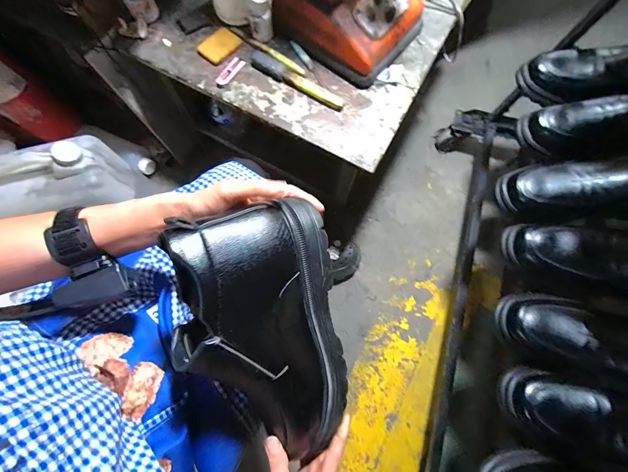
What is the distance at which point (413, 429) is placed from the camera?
0.768m

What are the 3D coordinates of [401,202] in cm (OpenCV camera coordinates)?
(27.0, -10.1, 90.0)

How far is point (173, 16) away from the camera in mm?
560

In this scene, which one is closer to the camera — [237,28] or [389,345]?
[237,28]

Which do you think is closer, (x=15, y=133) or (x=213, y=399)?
(x=213, y=399)

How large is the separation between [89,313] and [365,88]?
55.5 cm

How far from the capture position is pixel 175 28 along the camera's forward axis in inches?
22.22

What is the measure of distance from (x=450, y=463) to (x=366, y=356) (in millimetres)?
337

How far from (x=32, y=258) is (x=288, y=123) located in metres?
0.400

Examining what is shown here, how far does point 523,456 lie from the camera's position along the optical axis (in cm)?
41.7

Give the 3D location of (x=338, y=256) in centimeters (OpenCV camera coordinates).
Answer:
(6.5, 5.6, 77.7)

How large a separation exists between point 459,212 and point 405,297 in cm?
31.7

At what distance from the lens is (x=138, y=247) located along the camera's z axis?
1.018ft

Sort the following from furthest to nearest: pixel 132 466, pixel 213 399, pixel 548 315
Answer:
1. pixel 548 315
2. pixel 213 399
3. pixel 132 466

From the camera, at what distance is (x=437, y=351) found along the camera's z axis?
0.804 metres

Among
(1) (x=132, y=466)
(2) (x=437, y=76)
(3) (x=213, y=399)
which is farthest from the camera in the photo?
(2) (x=437, y=76)

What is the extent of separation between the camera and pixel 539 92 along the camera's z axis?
0.546m

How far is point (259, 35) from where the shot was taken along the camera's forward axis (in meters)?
0.557

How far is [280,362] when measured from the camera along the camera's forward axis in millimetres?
273

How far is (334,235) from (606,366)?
63.5 centimetres

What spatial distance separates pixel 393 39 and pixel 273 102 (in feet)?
0.775

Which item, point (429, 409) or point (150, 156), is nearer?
point (429, 409)

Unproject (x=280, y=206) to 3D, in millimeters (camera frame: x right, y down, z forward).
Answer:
(-33, -29, 287)
